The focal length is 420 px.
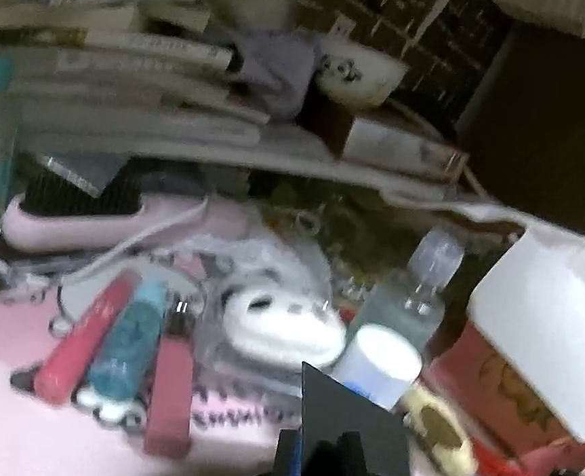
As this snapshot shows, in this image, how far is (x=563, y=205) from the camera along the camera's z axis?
611mm

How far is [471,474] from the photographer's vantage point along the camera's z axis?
0.635 feet

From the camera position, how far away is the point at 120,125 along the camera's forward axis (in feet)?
0.90

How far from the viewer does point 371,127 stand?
15.29 inches

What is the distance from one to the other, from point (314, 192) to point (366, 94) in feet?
0.41

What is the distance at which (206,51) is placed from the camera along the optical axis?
32.0cm

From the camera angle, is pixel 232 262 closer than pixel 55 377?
No

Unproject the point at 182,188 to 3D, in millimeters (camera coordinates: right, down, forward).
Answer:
(-86, -41, 322)

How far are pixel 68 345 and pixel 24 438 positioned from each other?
0.05 metres

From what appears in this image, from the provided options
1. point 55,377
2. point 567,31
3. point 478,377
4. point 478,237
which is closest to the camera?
point 55,377

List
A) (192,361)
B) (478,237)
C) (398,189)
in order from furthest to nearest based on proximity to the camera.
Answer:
(478,237) > (398,189) > (192,361)

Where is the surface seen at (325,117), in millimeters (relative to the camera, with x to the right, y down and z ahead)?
(31, -123, 413)

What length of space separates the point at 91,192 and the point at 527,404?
327 millimetres

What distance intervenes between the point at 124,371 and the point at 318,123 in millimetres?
325

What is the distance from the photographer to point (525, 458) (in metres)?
0.24

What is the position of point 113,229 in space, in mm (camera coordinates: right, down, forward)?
(-116, -10, 256)

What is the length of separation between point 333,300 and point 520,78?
28.30 inches

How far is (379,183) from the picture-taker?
1.313 ft

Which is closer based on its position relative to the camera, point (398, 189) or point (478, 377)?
point (478, 377)

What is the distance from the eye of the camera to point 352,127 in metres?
0.38

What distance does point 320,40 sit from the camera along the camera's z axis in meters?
0.40

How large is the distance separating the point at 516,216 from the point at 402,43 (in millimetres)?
578

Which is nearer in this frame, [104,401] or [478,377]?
[104,401]
